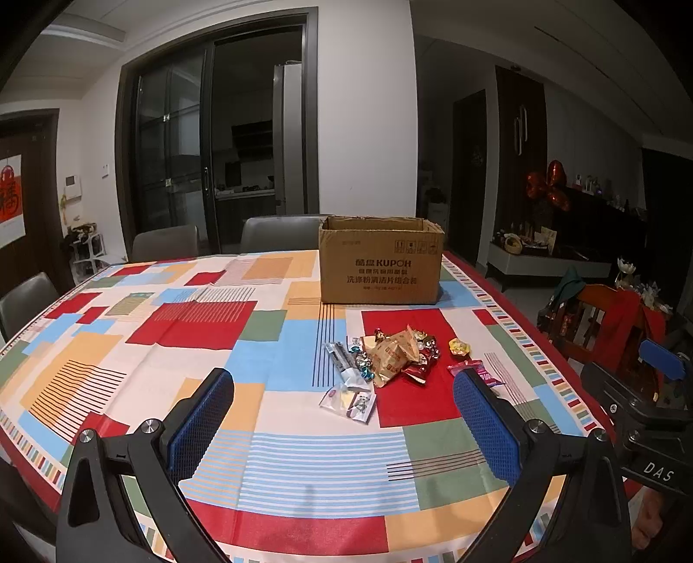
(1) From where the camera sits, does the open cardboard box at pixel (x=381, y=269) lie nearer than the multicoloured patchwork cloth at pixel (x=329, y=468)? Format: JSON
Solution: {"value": false}
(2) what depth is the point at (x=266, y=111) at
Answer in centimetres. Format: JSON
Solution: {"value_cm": 289.1}
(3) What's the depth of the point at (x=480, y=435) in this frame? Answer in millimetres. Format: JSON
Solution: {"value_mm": 77}
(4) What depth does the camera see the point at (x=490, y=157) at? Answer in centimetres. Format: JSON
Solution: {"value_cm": 219.9}
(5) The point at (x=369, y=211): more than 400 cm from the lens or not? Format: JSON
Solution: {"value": false}
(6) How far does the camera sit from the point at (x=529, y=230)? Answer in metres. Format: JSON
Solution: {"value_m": 2.220}
